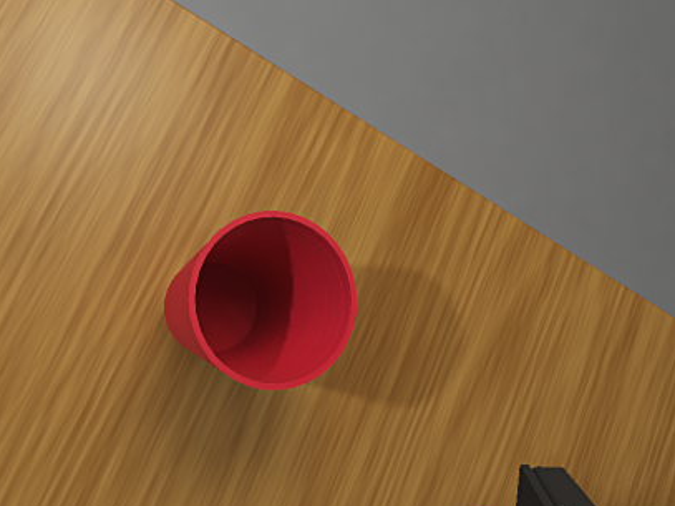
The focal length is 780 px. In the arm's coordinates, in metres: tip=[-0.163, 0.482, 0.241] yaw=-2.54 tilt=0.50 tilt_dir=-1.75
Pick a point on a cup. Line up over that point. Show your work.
Cup: pixel (266, 301)
Where the gripper would land: (63, 382)
Offset right in the picture ≈ 0.115 m
Offset up in the picture ≈ 0.048 m
Picture right, in the arm's axes = (cos(yaw), sin(yaw)) = (cos(-2.54), sin(-2.54)) = (-0.824, -0.566)
Picture up, in the arm's axes = (-sin(yaw), cos(yaw)) = (0.566, -0.824)
Move = offset right × picture right + offset up × picture up = 0.115 × (-0.824, -0.566) + 0.048 × (0.566, -0.824) = (-0.068, -0.105) m
Target = tip + move = (-0.163, 0.482) + (-0.068, -0.105) = (-0.231, 0.377) m
Distance to move = √((-0.068)² + (-0.105)²) = 0.125 m
Lined up already (within 0.02 m)? 0.125 ≥ 0.02, so no
